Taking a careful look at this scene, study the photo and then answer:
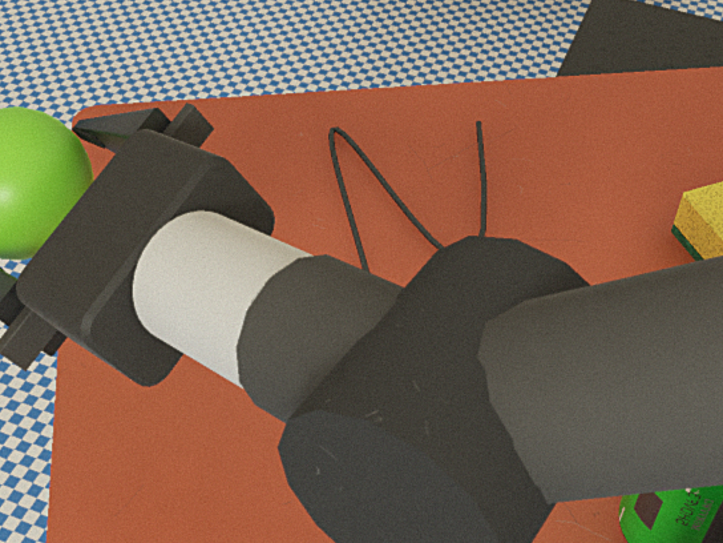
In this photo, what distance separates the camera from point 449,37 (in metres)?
2.296

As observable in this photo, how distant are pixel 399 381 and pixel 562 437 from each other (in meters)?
0.043

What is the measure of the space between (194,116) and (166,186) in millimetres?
62

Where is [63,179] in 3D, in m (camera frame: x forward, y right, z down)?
(0.468, -0.128, -0.040)

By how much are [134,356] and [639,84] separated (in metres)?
0.471

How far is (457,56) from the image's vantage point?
2.250 m

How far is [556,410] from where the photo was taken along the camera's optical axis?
0.884 ft

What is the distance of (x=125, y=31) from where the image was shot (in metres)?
2.274

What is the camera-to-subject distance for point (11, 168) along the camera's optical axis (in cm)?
45.7

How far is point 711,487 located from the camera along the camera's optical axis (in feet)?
1.440

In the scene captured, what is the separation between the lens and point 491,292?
0.302 metres

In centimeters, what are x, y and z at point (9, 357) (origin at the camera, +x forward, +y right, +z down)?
(42.7, -13.8, 3.4)

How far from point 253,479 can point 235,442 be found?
0.077 ft

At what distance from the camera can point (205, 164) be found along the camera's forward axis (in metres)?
0.400

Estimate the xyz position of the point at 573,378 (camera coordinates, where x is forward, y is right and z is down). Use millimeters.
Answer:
(267, 52, 26)

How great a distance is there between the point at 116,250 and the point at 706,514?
0.262 m

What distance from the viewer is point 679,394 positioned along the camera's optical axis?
25.2cm
